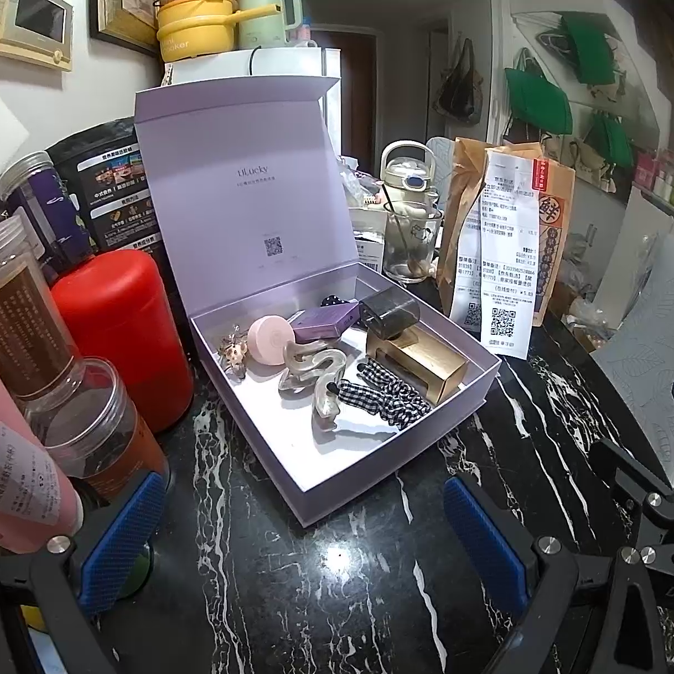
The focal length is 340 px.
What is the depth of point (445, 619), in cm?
17.7
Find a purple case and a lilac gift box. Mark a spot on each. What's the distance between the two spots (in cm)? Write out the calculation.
Purple case: pixel (325, 322), depth ≈ 32.6 cm
Lilac gift box: pixel (269, 245), depth ≈ 34.8 cm
Offset across the image ≈ 10.6 cm
Depth offset = 34.8 − 32.6 = 2.2 cm
Distance = √(offset across the image² + depth offset²) = √(10.6² + 2.2²) = 10.8 cm
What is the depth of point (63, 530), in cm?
13.6
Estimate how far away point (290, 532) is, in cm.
23.5
